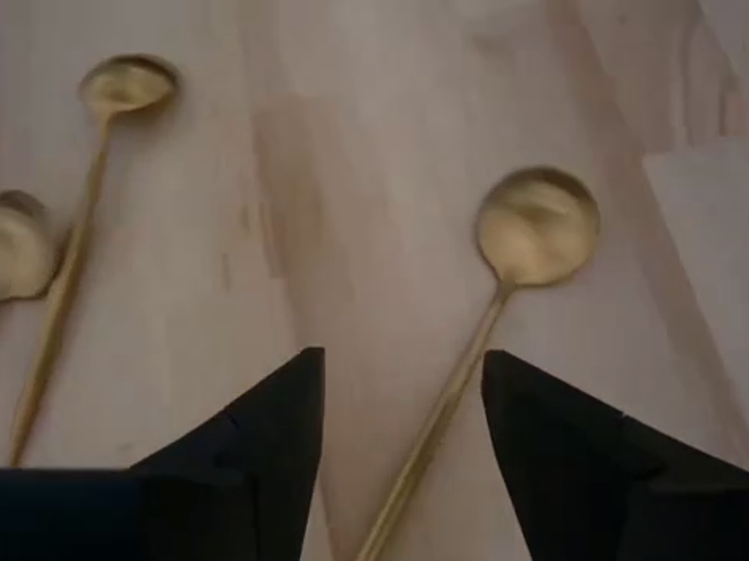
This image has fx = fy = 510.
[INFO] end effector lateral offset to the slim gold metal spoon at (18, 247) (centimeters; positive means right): -14.0
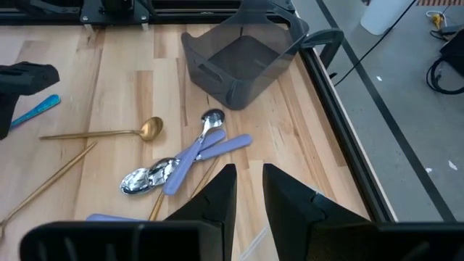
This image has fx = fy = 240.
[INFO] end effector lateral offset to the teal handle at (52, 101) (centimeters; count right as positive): -29.2
